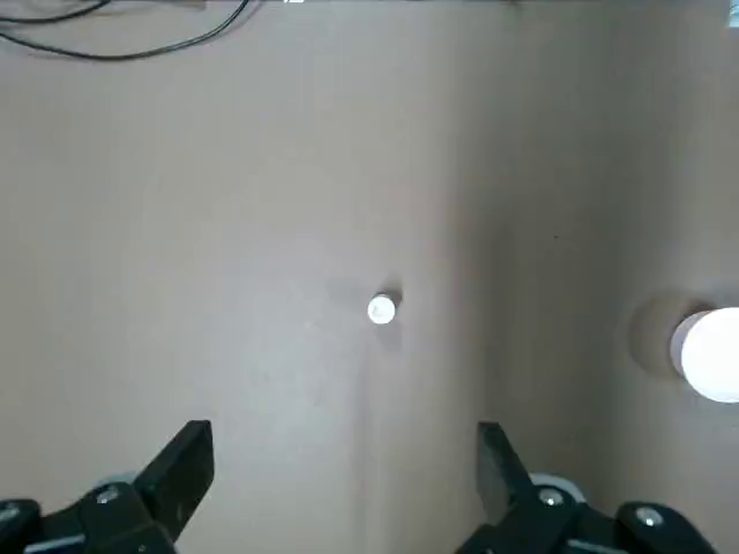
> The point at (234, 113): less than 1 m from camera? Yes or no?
yes
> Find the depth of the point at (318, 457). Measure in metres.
0.622 m
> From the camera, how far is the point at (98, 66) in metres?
0.583 m
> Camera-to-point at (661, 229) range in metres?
0.574 m
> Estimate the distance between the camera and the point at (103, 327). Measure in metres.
0.617 m
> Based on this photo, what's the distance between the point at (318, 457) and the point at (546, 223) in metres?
0.442 m
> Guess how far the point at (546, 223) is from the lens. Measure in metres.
0.580 m
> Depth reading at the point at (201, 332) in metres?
0.612 m
